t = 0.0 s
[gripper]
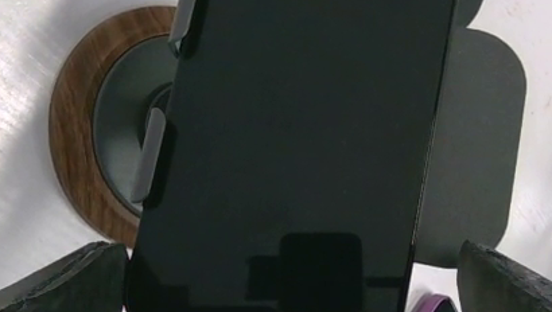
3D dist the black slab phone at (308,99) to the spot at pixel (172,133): 3.7cm.
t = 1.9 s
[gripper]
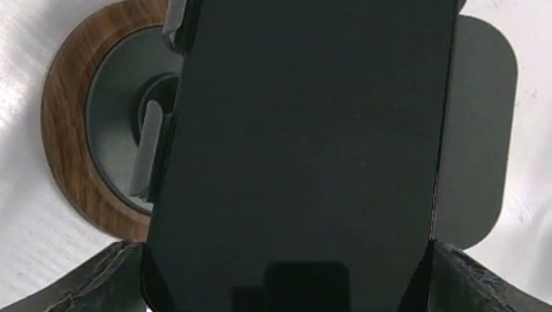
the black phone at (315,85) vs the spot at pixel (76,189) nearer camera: The black phone at (315,85).
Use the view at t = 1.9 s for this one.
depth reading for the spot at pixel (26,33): 19.6cm.
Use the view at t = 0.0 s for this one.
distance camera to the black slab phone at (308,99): 15.7cm.
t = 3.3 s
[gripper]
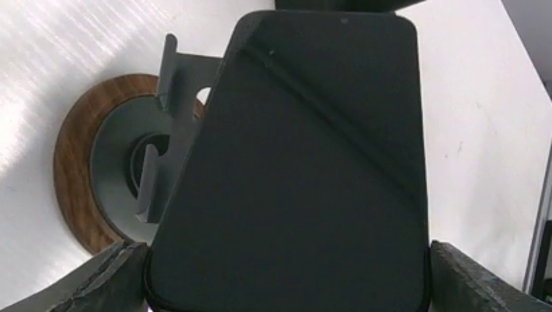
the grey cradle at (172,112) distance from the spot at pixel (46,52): 7.4cm.
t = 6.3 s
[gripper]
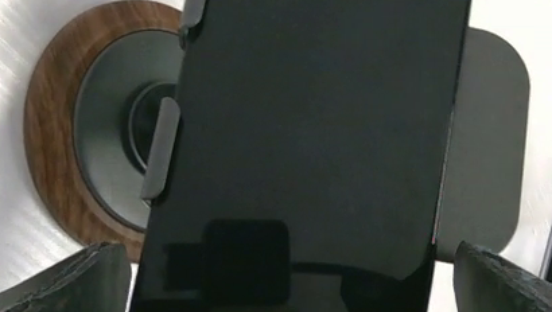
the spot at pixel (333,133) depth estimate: 14.9cm.
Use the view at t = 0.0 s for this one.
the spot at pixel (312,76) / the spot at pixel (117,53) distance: 8.3cm.
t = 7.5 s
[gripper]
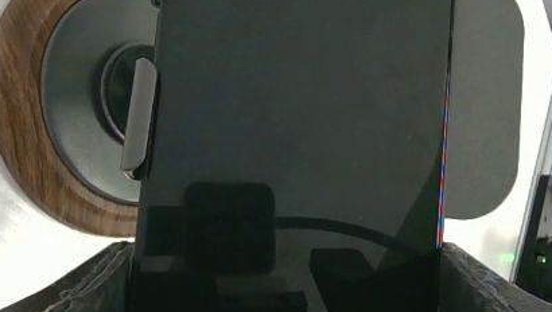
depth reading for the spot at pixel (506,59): 15.5cm.
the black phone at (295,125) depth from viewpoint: 13.1cm.
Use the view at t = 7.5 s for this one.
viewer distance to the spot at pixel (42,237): 18.2cm.
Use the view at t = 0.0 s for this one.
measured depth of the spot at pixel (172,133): 15.8cm.
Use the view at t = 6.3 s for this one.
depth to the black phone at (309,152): 14.7cm.
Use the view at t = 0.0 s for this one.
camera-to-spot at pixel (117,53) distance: 20.8cm.
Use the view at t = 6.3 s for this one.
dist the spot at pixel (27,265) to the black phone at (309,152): 9.9cm.
